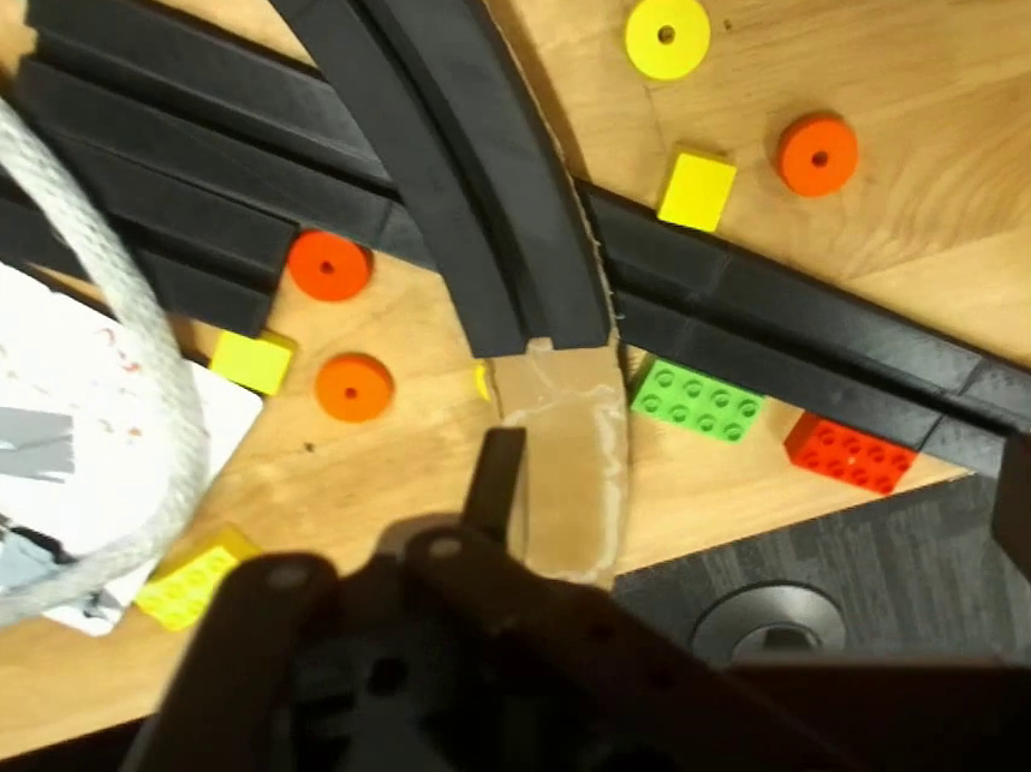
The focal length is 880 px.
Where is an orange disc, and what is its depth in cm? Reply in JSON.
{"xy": [818, 145], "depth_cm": 39.9}
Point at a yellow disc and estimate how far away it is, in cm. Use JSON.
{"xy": [669, 19], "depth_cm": 36.9}
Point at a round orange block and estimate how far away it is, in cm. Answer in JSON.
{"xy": [353, 386], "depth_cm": 44.6}
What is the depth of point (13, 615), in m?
0.49
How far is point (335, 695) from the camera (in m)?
0.11
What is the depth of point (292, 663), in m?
0.09
